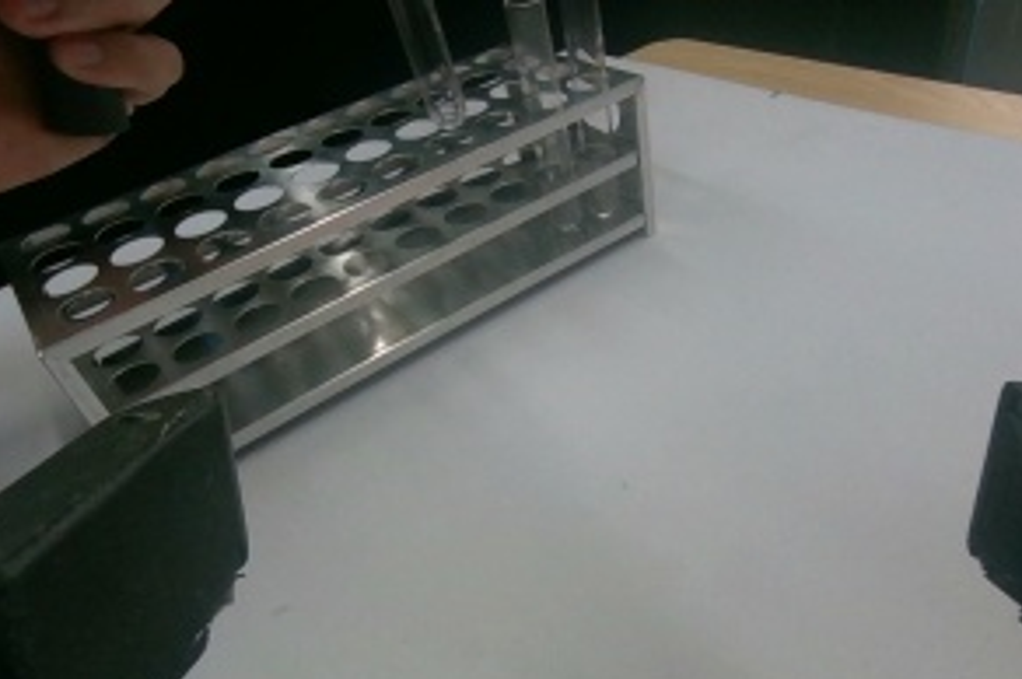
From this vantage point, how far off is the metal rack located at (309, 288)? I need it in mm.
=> 287
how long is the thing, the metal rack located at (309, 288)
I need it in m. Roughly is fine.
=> 0.24
